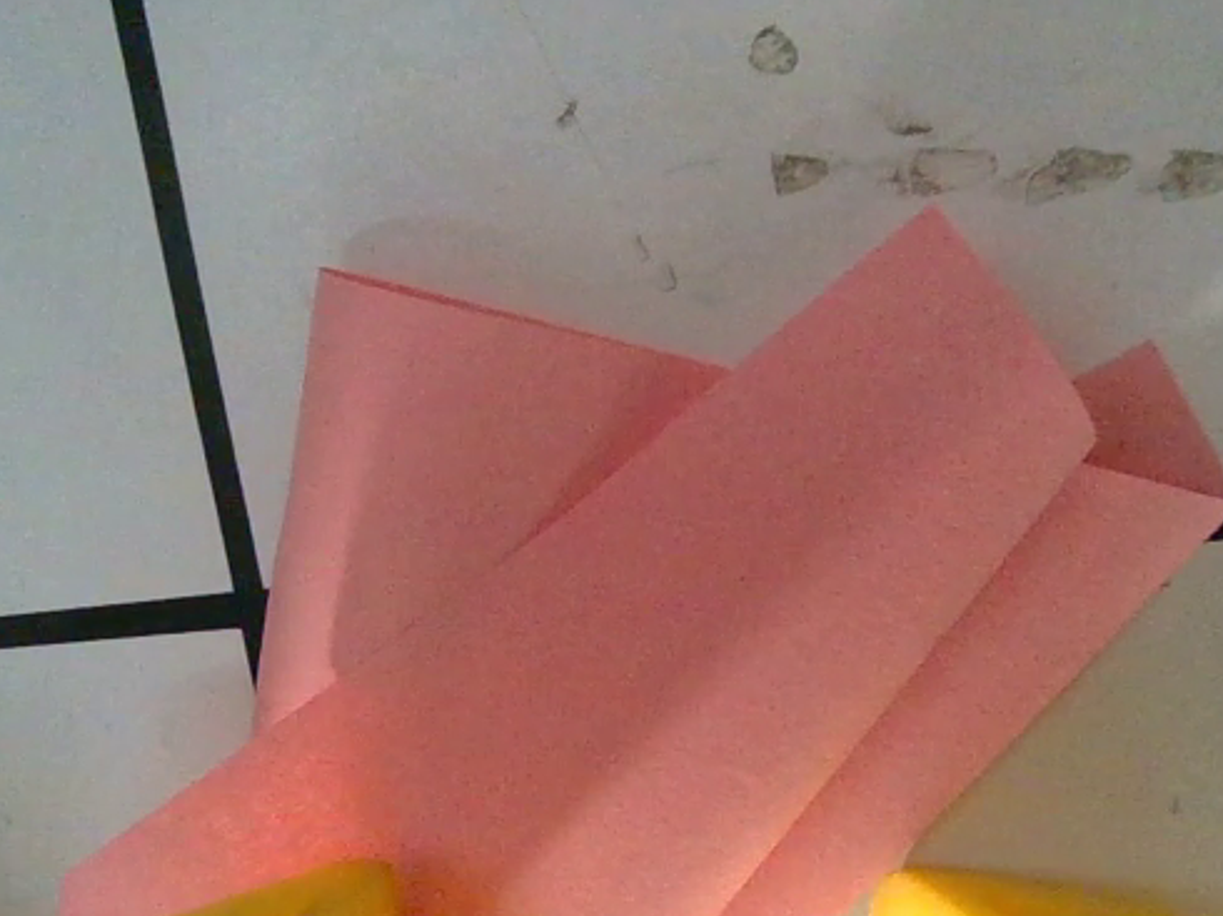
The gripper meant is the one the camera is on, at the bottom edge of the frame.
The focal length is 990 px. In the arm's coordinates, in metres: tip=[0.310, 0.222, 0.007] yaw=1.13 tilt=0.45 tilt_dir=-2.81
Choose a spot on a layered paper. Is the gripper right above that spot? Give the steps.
Layered paper: pixel (700, 660)
Going straight down, the gripper lands at: (645, 908)
Offset right in the picture ≈ 0.008 m
Offset up in the picture ≈ 0.027 m
Picture right, in the arm's axes = (cos(yaw), sin(yaw)) = (cos(1.13), sin(1.13)) = (0.427, 0.904)
Picture up, in the arm's axes = (-sin(yaw), cos(yaw)) = (-0.904, 0.427)
Move = offset right × picture right + offset up × picture up = 0.008 × (0.427, 0.904) + 0.027 × (-0.904, 0.427) = (-0.021, 0.019) m
New position = tip + move = (0.310, 0.222) + (-0.021, 0.019) = (0.289, 0.241) m
Length of the move = √((-0.021)² + 0.019²) = 0.028 m
Lined up (within 0.02 m)? 0.028 ≥ 0.02, so no
